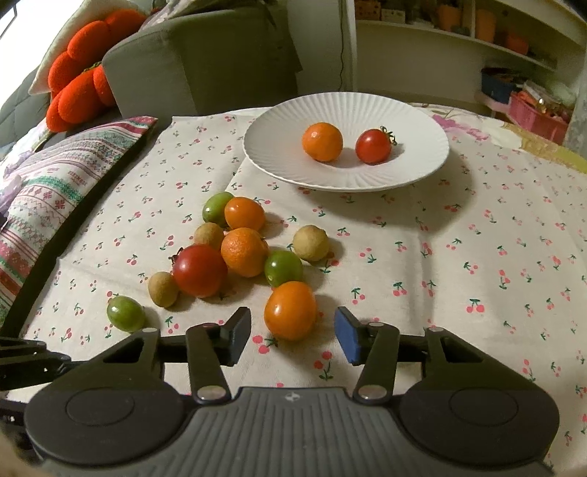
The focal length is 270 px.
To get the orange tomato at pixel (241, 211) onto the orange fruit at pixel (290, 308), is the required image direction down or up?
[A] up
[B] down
[B]
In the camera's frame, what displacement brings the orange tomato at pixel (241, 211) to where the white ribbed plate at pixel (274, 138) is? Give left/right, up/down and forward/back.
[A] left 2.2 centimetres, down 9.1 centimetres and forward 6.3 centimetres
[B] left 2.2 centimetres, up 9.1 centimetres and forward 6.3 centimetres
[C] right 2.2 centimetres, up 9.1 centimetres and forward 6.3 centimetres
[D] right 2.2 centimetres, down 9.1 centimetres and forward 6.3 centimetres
[C]
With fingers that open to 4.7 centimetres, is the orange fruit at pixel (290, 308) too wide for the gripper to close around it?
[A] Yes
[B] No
[B]
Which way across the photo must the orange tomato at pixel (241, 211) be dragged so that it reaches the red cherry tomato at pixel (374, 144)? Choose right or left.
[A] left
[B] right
[B]
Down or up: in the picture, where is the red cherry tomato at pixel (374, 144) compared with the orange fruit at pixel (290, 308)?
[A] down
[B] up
[B]
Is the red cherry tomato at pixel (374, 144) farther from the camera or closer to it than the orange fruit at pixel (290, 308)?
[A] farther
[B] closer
[A]
